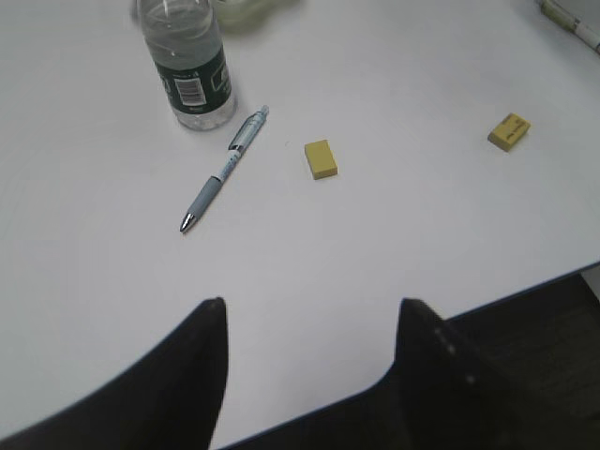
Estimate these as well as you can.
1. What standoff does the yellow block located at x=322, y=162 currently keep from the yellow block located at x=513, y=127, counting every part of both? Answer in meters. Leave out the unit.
0.141
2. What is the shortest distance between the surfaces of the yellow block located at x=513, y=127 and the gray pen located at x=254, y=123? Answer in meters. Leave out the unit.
0.201
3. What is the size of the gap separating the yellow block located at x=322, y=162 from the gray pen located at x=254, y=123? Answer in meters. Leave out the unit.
0.051
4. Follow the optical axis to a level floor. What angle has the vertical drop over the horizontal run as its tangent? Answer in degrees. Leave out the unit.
62
